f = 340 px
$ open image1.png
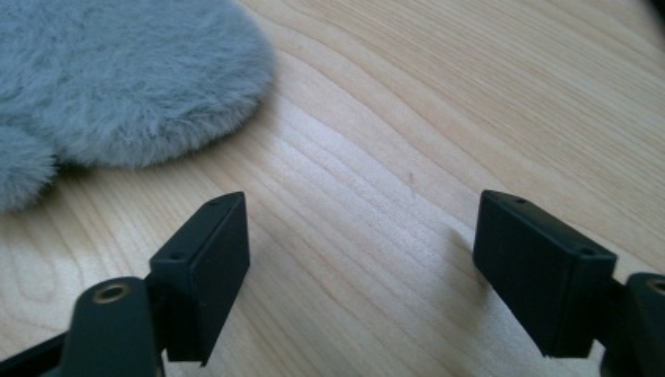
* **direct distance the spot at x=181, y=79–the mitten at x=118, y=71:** 20 millimetres
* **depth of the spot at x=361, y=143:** 126 millimetres
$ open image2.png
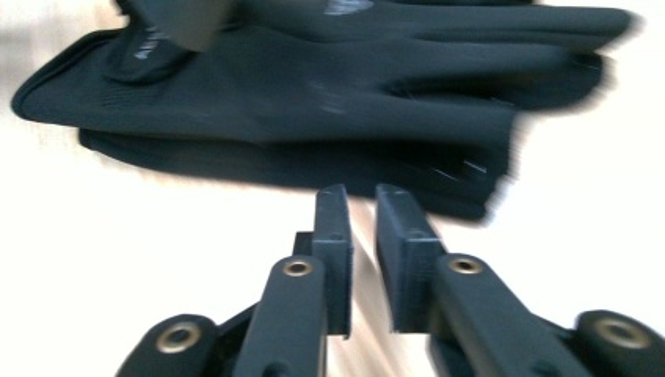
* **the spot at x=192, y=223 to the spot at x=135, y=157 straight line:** 41 millimetres
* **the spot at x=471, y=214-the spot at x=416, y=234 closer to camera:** the spot at x=416, y=234
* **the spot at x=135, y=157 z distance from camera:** 147 millimetres
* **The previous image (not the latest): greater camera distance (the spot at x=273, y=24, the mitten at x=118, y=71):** the spot at x=273, y=24
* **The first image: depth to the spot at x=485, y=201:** 87 millimetres
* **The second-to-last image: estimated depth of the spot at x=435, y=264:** 106 millimetres
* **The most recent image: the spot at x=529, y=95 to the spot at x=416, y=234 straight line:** 114 millimetres
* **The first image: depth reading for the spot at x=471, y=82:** 141 millimetres
